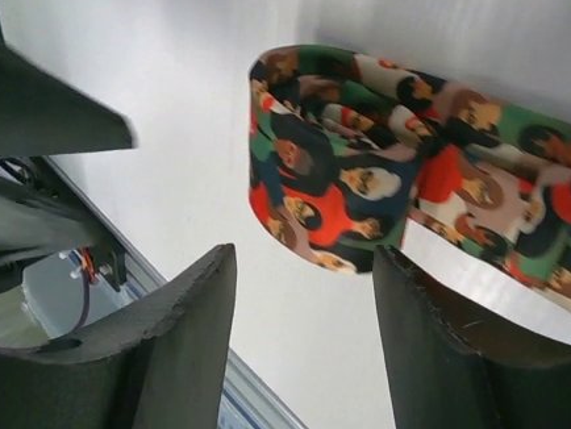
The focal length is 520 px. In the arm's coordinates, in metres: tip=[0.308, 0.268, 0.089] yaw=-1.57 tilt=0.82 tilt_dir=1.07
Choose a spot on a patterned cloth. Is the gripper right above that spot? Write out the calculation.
Patterned cloth: pixel (369, 144)
Where the gripper would land: (372, 193)
Error right in the image ≈ -0.008 m
Error up in the image ≈ 0.013 m
Image right, in the arm's axes = (cos(yaw), sin(yaw)) = (cos(-1.57), sin(-1.57)) = (0.001, -1.000)
Image up, in the arm's axes = (-sin(yaw), cos(yaw)) = (1.000, 0.001)
Move = error right * image right + error up * image up = -0.008 * (0.001, -1.000) + 0.013 * (1.000, 0.001) = (0.013, 0.008) m
Target = tip + move = (0.308, 0.268) + (0.013, 0.008) = (0.321, 0.276) m
Length of the move = sqrt(0.013^2 + 0.008^2) = 0.015 m
Lined up (within 0.02 m)? 0.015 < 0.02, so yes
